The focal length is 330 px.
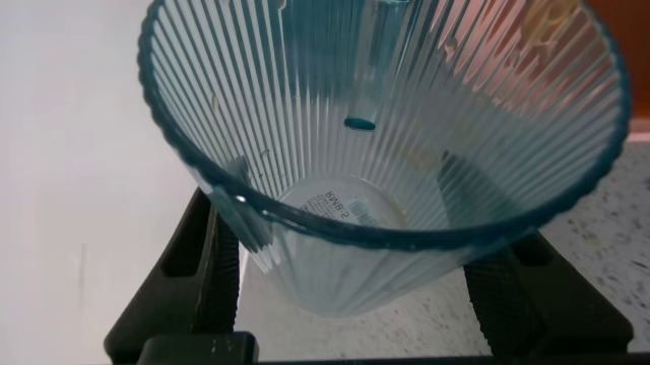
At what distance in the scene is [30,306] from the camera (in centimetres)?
37.7

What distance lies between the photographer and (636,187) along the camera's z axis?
0.17 m

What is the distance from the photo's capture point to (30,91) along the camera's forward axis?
30.2cm

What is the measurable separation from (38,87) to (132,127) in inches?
3.32

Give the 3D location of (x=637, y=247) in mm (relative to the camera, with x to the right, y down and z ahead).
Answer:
(167, 35, 170)

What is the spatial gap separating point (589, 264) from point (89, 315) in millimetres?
522

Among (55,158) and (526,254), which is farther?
(55,158)

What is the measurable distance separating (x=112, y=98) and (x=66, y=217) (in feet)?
0.47

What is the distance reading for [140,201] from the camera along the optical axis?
0.40m

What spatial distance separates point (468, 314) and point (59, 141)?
407 mm

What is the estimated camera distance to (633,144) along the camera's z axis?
17.1cm

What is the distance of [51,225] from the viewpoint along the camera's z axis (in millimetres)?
354

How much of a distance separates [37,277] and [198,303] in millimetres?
426

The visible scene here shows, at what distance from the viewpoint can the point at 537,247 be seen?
0.269ft

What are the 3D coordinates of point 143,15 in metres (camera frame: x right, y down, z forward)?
(-0.173, -0.164, 0.321)

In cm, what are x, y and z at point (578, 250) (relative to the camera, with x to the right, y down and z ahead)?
(15.1, 4.1, 18.9)

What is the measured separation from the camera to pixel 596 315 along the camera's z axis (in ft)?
0.22

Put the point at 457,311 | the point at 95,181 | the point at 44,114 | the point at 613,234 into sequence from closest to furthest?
the point at 613,234
the point at 457,311
the point at 44,114
the point at 95,181

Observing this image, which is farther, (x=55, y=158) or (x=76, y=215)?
(x=76, y=215)

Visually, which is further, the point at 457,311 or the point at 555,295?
the point at 457,311

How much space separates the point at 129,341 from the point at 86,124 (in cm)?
34.8

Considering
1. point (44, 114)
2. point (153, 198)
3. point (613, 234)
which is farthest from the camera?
point (153, 198)

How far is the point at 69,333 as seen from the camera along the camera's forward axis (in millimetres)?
414
